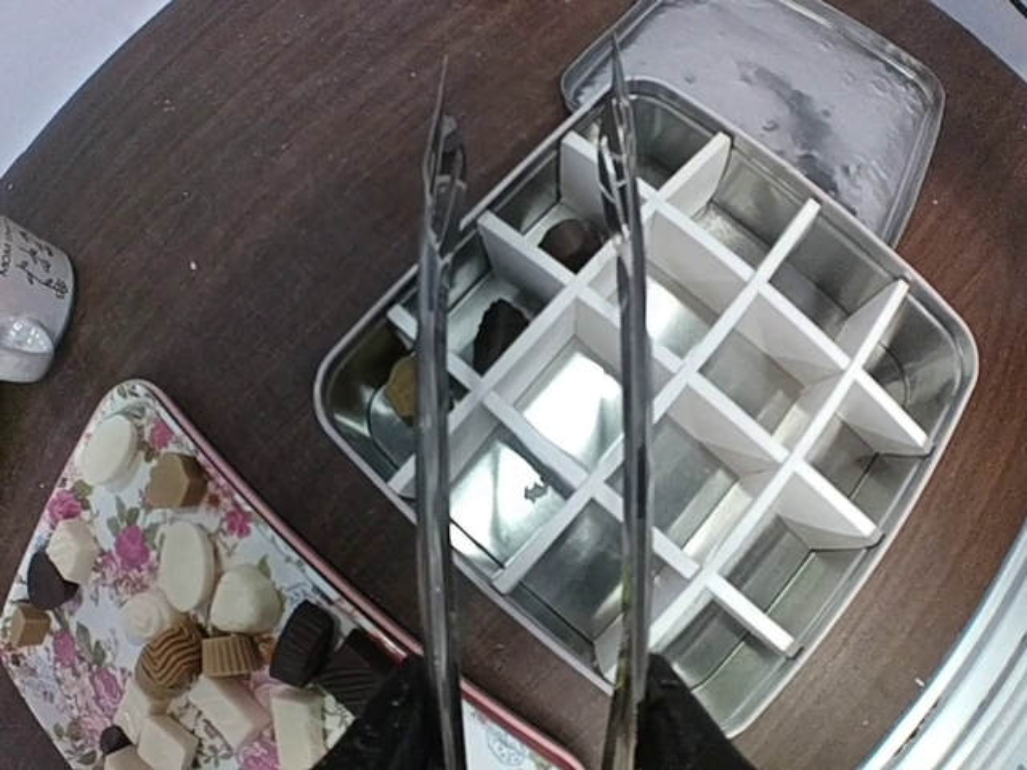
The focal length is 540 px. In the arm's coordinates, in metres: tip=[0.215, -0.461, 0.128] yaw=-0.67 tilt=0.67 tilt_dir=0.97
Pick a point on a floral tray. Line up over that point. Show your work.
Floral tray: at (73, 510)
Spot straight below the gripper: (544, 626)
Error right in the picture ≈ -0.253 m
Error up in the picture ≈ 0.022 m
Picture right, in the arm's axes = (cos(yaw), sin(yaw)) = (cos(-0.67), sin(-0.67)) = (0.784, -0.621)
Picture up, in the arm's axes = (-sin(yaw), cos(yaw)) = (0.621, 0.784)
Move = error right · picture right + error up · picture up = -0.253 · (0.784, -0.621) + 0.022 · (0.621, 0.784) = (-0.185, 0.174) m
Target = tip + move = (0.215, -0.461) + (-0.185, 0.174) = (0.030, -0.287) m
Distance to move = √((-0.185)² + 0.174²) = 0.254 m
Lined up before the move (within 0.02 m)? 0.254 ≥ 0.02, so no
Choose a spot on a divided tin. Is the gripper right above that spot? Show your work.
Divided tin: at (918, 469)
Spot straight below the gripper: (544, 626)
Error right in the picture ≈ 0.133 m
Error up in the picture ≈ 0.044 m
Picture right, in the arm's axes = (cos(yaw), sin(yaw)) = (cos(-0.67), sin(-0.67)) = (0.784, -0.621)
Picture up, in the arm's axes = (-sin(yaw), cos(yaw)) = (0.621, 0.784)
Move = error right · picture right + error up · picture up = 0.133 · (0.784, -0.621) + 0.044 · (0.621, 0.784) = (0.132, -0.048) m
Target = tip + move = (0.215, -0.461) + (0.132, -0.048) = (0.347, -0.509) m
Distance to move = √(0.132² + (-0.048)²) = 0.140 m
Lined up (within 0.02 m)? 0.140 ≥ 0.02, so no
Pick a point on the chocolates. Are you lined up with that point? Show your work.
Chocolates: at (190, 565)
Spot straight below the gripper: (544, 626)
Error right in the picture ≈ -0.152 m
Error up in the picture ≈ 0.006 m
Picture right, in the arm's axes = (cos(yaw), sin(yaw)) = (cos(-0.67), sin(-0.67)) = (0.784, -0.621)
Picture up, in the arm's axes = (-sin(yaw), cos(yaw)) = (0.621, 0.784)
Move = error right · picture right + error up · picture up = -0.152 · (0.784, -0.621) + 0.006 · (0.621, 0.784) = (-0.115, 0.099) m
Target = tip + move = (0.215, -0.461) + (-0.115, 0.099) = (0.100, -0.362) m
Distance to move = √((-0.115)² + 0.099²) = 0.152 m
Lined up (within 0.02 m)? 0.152 ≥ 0.02, so no
